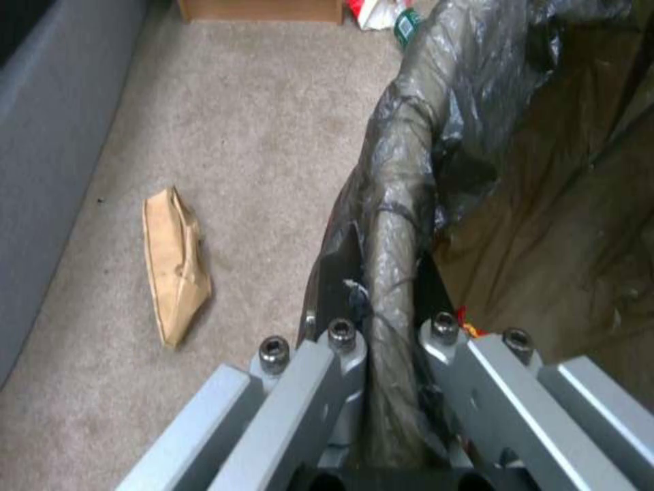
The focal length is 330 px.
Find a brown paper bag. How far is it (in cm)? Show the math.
Location: (180, 281)
Endpoints: (148, 271), (201, 261)
Size in the image = √((201 - 148)² + (271 - 261)²) = 54 px
Physical size ≈ 8.4 cm
Depth = focal length × physical size / size in the image = 330 × 8.4 / 54 = 51.3 cm
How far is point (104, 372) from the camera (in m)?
0.49
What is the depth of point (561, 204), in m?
0.23
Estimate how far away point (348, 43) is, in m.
0.79
